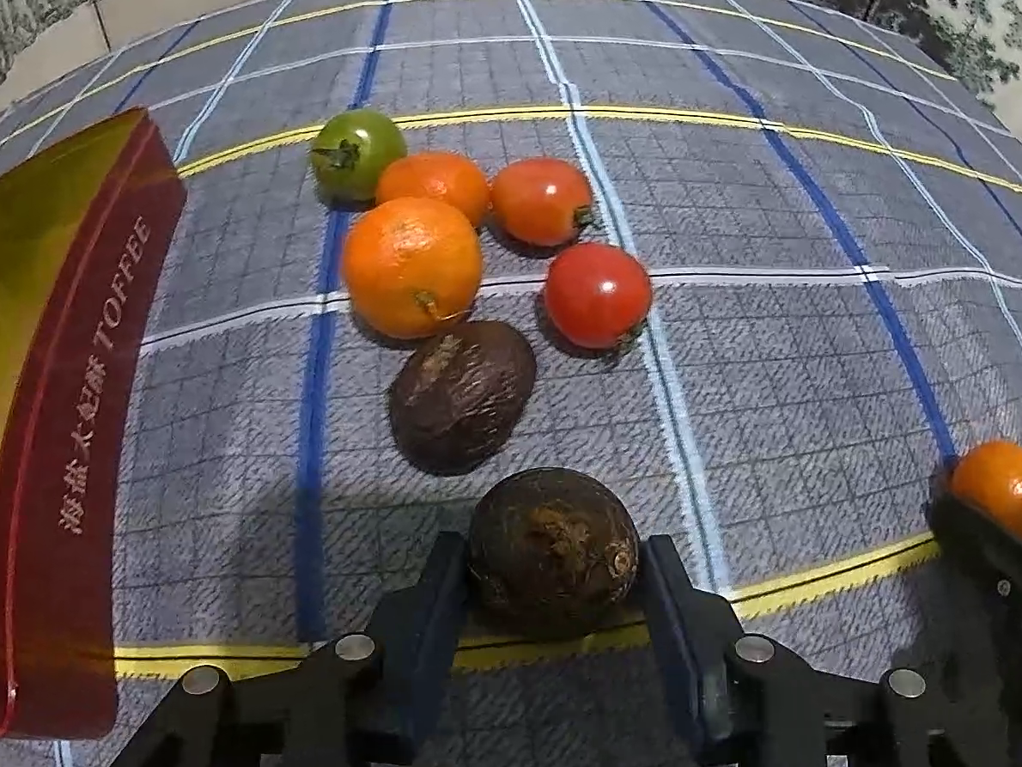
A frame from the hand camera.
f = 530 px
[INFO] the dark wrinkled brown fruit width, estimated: 36 millimetres
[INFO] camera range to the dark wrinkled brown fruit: 104 millimetres
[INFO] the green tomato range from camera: 159 millimetres
